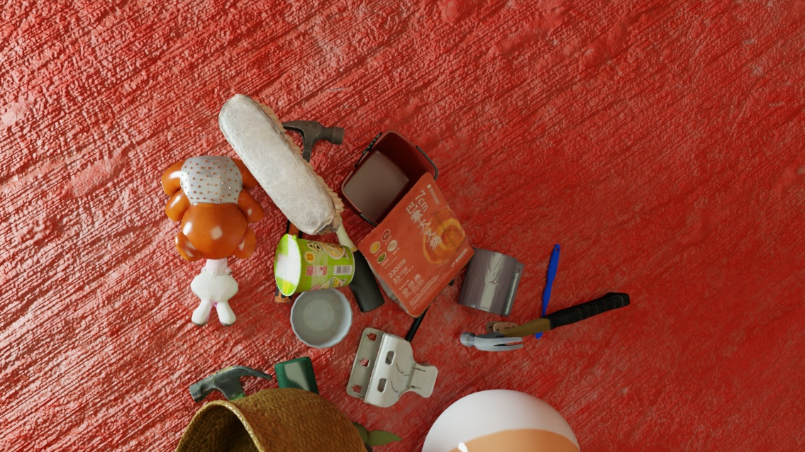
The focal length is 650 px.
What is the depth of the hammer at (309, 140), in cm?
110.7
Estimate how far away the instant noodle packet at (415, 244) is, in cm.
105.5
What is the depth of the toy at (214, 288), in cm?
108.1
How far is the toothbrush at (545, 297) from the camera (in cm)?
121.5
